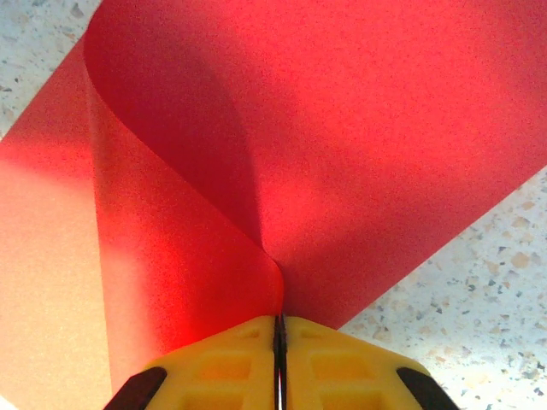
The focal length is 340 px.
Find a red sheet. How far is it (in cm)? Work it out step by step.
Location: (335, 137)
Endpoints: (97, 193), (508, 193)
Size in the image = 508 - 97 = 411 px
Real size: about 10.4 cm
Depth = focal length * real size / size in the image = 340 * 10.4 / 411 = 8.6 cm
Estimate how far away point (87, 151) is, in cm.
8.6
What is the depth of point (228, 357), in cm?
7.0
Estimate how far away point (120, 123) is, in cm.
8.3
